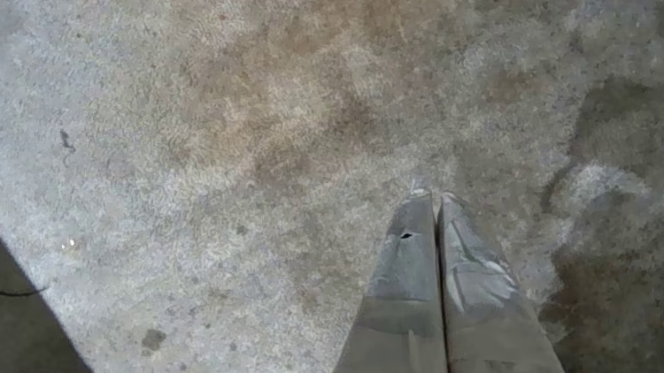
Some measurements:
Query: I want to know how far the point at (164, 195) is from the camera. In meters, please. Just the number.
Result: 0.51
Query: Quick one: depth of the point at (158, 12)? In meters, please. Just the number.
Result: 0.48
Query: How far does the point at (166, 90) lie from the point of view of this shot? In meters, please. Just the number.
Result: 0.49
Query: Find the real distance, not the image one, between the point at (164, 195) and the point at (571, 87). In meters, please. Just the number.
Result: 0.35
Query: is the camera less than 1 m away from the point at (571, 87)
Yes or no?
Result: Yes
Query: Estimate how far from the lens the point at (628, 310) is. In meters, please. Just the number.
Result: 0.47
Query: Depth to the point at (323, 286), please. In meters, please. Just the number.
Result: 0.50
